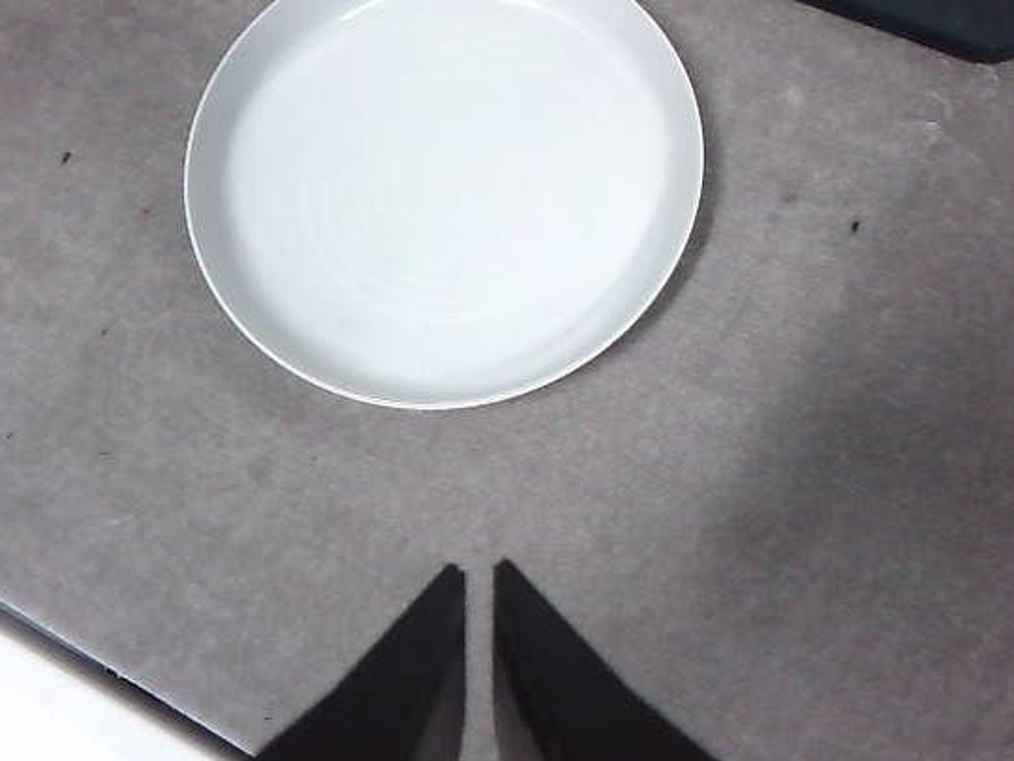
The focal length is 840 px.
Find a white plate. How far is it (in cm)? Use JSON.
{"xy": [445, 156], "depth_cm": 32.1}
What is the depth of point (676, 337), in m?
0.298
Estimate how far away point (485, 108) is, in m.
0.325
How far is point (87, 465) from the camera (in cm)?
30.7
